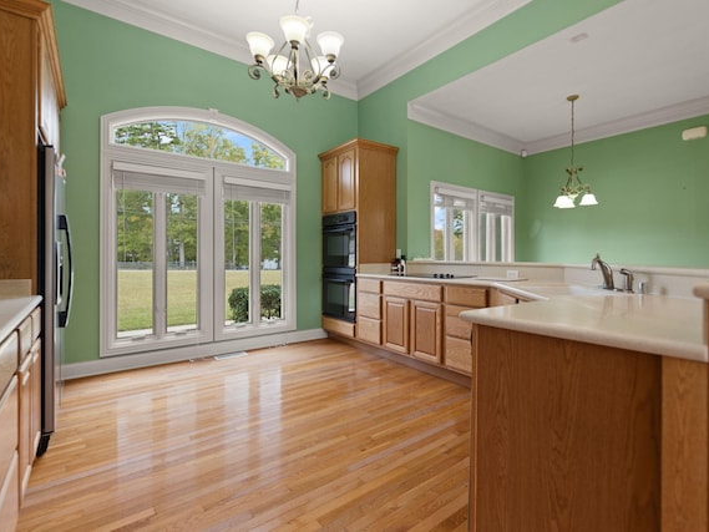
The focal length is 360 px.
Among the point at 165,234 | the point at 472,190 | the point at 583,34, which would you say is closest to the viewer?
the point at 583,34

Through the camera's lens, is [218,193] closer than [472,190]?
Yes

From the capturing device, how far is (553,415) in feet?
3.34

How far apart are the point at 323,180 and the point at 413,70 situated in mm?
1736

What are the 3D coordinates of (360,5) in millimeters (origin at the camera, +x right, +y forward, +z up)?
(64, 3518, 2515)

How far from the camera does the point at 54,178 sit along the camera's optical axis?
6.96 ft

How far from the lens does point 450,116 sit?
5.10 metres

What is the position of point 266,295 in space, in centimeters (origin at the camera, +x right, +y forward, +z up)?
(-108, 453, -37)

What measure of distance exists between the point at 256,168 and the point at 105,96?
152 cm

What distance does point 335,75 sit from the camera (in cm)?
258

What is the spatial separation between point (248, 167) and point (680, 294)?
160 inches

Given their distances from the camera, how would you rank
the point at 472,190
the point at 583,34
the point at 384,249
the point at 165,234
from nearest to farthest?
the point at 583,34, the point at 165,234, the point at 384,249, the point at 472,190

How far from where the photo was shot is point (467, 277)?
4.00 metres

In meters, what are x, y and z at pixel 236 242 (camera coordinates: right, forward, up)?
(-1.37, 4.30, 0.28)

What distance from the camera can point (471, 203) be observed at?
18.2 ft

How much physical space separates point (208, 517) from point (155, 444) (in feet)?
2.72

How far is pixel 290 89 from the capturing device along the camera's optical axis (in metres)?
2.79

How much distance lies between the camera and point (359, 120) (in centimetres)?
525

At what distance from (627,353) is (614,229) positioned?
5.61 metres

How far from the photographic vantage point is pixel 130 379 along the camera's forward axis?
11.0 feet

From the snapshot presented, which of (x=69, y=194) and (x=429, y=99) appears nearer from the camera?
(x=69, y=194)

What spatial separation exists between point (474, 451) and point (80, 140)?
4.05 m

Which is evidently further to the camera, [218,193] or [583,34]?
[218,193]
